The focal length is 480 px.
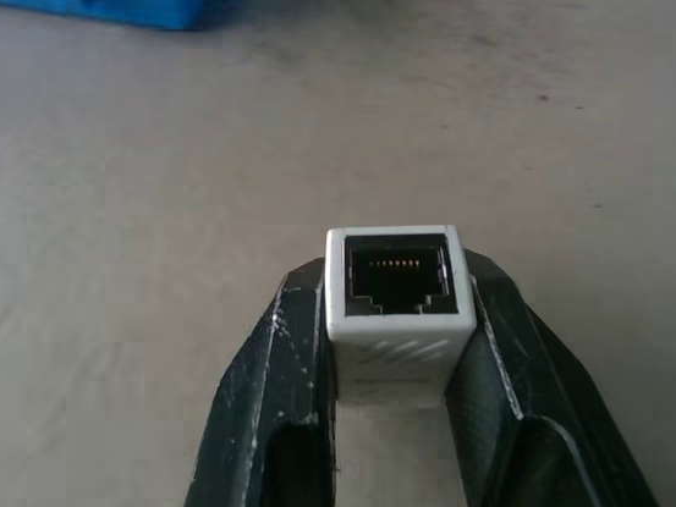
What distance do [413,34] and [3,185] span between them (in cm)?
13.9

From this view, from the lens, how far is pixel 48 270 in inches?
4.50

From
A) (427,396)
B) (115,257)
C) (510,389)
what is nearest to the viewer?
(510,389)

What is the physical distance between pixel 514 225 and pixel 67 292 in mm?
110

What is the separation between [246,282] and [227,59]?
0.09 metres

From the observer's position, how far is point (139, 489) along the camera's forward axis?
3.50 inches

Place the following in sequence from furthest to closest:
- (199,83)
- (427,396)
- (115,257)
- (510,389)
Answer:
(199,83) → (115,257) → (427,396) → (510,389)

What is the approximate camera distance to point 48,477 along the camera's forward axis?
0.09 metres

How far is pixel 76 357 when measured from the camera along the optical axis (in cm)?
10.3

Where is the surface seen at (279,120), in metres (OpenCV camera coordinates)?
(-0.018, -0.040, 0.144)

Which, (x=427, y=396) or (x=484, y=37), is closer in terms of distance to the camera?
(x=427, y=396)

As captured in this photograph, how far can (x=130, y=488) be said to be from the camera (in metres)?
0.09

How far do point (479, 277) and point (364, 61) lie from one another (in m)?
0.11

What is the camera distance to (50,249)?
11.8 centimetres

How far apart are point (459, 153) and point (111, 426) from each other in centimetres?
11.1

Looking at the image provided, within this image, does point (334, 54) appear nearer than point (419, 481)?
No

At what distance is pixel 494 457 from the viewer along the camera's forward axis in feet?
0.21

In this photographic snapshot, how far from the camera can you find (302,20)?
17.4 cm

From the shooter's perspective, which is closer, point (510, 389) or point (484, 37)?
point (510, 389)

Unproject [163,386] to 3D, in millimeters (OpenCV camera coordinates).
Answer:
(-36, 27, 99)

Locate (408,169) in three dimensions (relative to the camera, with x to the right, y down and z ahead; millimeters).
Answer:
(20, -24, 135)

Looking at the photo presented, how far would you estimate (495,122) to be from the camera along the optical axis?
0.15 metres

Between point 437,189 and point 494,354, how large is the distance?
74mm
